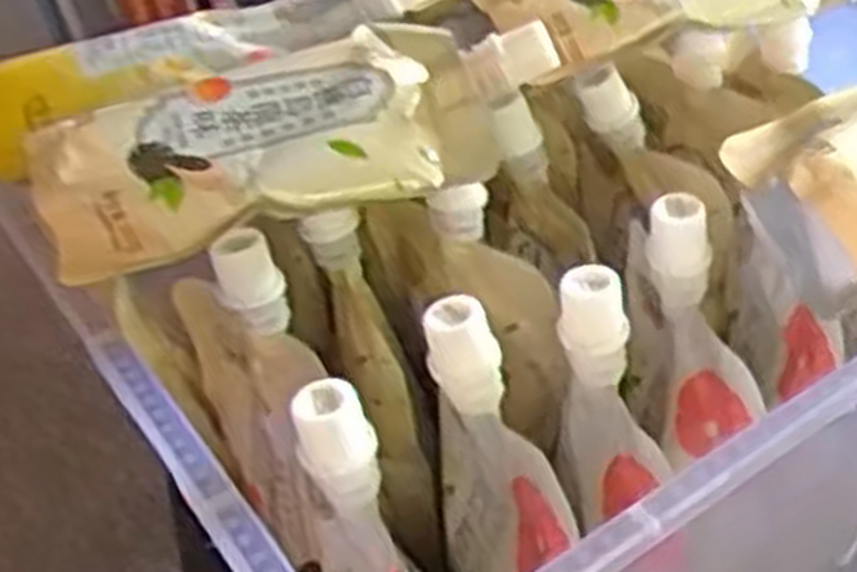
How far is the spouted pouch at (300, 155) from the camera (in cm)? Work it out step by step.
Opposite edges: (31, 202), (511, 71)
True size ~ 14.7 cm
Size in the image = sqrt((511 - 31)**2 + (202 - 71)**2) = 498 px
Focal length ~ 1210 px
Depth = focal length * true size / size in the image = 1210 * 14.7 / 498 = 35.7 cm
